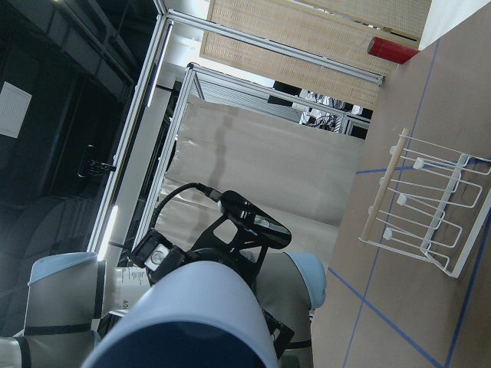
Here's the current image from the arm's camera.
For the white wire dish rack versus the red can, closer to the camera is the white wire dish rack.
